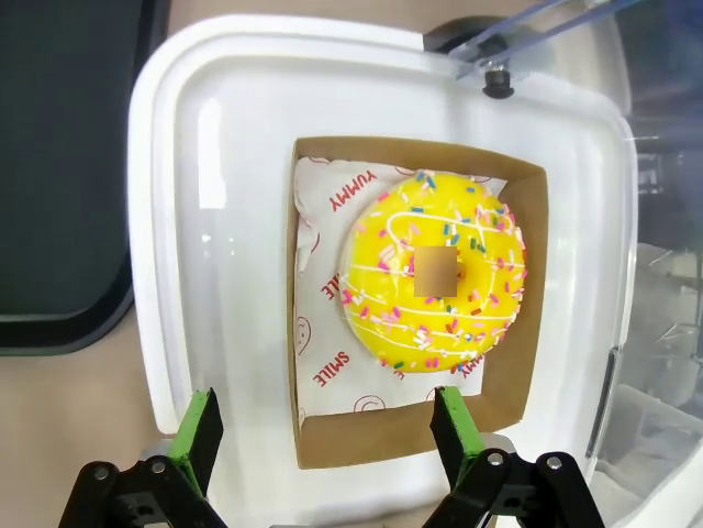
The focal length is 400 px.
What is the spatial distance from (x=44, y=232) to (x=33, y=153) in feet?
0.13

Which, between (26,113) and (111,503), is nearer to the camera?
(111,503)

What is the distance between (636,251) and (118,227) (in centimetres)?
32.6

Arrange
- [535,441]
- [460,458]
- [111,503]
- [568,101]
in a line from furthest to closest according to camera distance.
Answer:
[535,441], [568,101], [460,458], [111,503]

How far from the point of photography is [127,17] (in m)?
0.14

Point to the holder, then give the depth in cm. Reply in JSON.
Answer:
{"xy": [531, 330], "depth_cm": 19.8}

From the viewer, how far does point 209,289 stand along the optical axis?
0.17 m

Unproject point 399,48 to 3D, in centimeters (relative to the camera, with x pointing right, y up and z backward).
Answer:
(2.2, 10.4, -16.5)

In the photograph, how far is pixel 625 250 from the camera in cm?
23.7

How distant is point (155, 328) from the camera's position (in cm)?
14.8

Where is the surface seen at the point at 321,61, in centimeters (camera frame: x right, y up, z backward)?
(-1.4, 9.4, -15.9)

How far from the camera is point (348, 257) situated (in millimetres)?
170

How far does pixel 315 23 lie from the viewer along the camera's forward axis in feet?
0.50

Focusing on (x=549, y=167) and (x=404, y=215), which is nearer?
(x=404, y=215)

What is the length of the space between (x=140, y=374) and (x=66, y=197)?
0.09m

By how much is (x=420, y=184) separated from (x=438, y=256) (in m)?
0.03

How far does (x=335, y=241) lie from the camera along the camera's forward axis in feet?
0.61

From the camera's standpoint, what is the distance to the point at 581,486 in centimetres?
7.4
